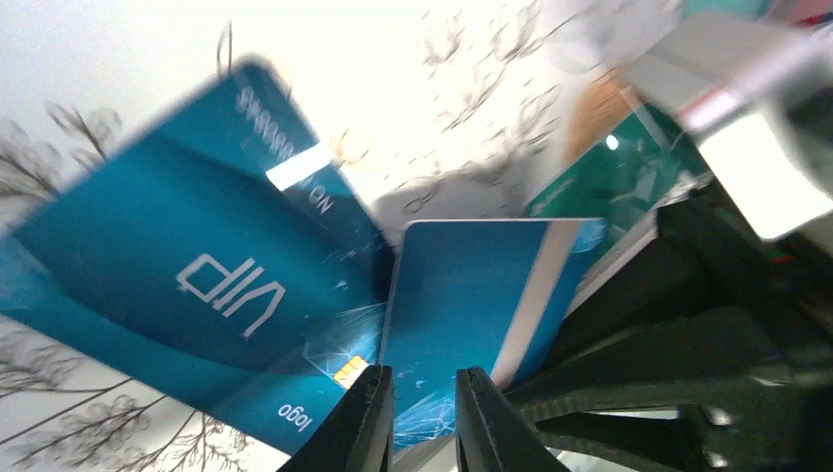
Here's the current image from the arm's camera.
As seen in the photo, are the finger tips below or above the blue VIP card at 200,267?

Below.

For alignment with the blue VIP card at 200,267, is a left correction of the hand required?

Yes.

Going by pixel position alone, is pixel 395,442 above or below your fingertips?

Below.

